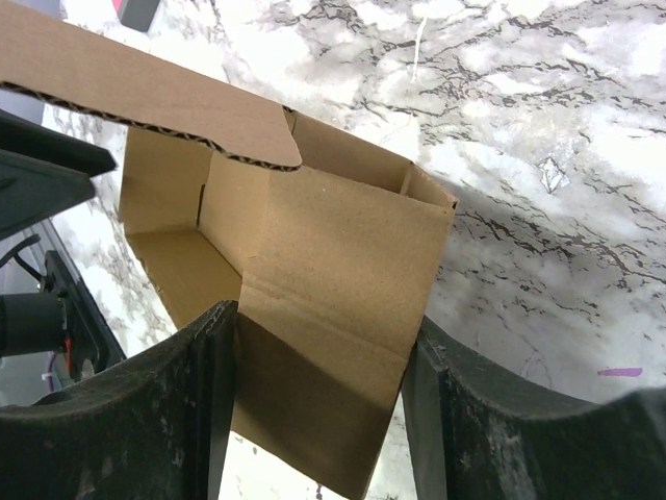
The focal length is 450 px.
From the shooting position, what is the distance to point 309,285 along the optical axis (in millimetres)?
118

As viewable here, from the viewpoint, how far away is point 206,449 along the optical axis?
10.3cm

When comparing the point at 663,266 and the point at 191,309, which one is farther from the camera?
the point at 191,309

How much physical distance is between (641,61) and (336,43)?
0.436 ft

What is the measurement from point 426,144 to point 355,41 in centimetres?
6.7

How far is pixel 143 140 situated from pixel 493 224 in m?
0.20

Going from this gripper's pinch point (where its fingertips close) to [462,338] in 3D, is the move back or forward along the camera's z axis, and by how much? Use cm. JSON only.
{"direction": "forward", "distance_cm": 2.4}

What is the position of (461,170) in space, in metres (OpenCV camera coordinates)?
(0.050, -0.031, 0.174)

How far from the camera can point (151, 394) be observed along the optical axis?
0.08m

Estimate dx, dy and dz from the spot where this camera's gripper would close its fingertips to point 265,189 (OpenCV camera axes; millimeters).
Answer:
(-30, -51, 86)

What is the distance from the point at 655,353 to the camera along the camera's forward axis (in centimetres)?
13.1

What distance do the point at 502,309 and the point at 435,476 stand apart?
8.8cm

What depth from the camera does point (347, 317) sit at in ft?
0.38

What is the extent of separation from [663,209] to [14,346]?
1.678 ft

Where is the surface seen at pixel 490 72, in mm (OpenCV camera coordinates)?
(58, -66, 166)

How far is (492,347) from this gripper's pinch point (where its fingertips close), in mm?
67

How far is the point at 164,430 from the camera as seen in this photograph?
0.264 feet

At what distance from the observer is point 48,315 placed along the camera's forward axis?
1.475 ft

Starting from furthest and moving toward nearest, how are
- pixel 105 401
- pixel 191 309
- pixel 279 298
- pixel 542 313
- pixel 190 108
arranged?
pixel 191 309, pixel 542 313, pixel 279 298, pixel 190 108, pixel 105 401

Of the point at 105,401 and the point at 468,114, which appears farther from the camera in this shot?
the point at 468,114

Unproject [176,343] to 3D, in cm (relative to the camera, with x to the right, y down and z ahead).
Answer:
(-3.6, 2.1, 10.3)

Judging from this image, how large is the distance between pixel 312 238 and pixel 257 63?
18.7cm

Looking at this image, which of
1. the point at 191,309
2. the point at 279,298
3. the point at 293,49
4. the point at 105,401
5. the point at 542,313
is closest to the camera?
the point at 105,401

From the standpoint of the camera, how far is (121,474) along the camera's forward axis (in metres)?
0.06

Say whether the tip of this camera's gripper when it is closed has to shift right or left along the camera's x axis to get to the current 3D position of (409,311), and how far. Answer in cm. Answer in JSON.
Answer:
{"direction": "right", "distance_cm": 2.4}

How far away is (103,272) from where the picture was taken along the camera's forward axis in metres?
0.43

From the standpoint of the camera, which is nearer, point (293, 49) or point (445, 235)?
point (445, 235)
